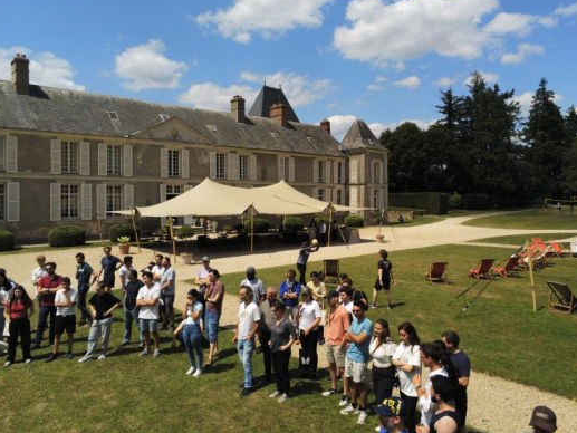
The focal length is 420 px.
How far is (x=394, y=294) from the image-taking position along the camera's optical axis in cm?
987

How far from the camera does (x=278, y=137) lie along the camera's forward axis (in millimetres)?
30587

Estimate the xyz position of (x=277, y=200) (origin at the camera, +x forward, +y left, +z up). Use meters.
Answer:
(19.33, 0.48, 0.75)

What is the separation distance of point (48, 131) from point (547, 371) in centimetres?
2226

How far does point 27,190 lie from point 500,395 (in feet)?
71.8

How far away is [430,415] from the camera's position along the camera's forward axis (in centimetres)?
340

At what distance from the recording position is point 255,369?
20.1 feet

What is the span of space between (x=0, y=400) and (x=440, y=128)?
4599cm

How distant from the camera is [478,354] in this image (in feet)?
20.2

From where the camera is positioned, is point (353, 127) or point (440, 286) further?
point (353, 127)

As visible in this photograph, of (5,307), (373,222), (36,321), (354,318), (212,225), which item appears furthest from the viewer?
(373,222)

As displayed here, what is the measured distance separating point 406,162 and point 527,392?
41278 mm

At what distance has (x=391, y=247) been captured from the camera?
18932 mm

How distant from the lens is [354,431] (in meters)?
4.36

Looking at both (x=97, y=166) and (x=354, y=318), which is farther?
(x=97, y=166)

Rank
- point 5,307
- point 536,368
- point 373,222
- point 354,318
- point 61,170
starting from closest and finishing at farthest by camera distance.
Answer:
point 354,318 → point 536,368 → point 5,307 → point 61,170 → point 373,222

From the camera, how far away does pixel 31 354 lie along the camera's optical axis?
696 centimetres

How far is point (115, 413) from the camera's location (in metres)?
4.95

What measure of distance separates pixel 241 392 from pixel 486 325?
15.3ft

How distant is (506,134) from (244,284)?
45.2 meters

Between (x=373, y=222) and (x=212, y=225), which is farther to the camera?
(x=373, y=222)

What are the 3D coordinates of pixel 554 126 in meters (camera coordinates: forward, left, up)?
(47.11, -31.13, 10.52)

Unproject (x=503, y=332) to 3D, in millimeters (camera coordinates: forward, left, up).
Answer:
(7105, -3717, -1989)
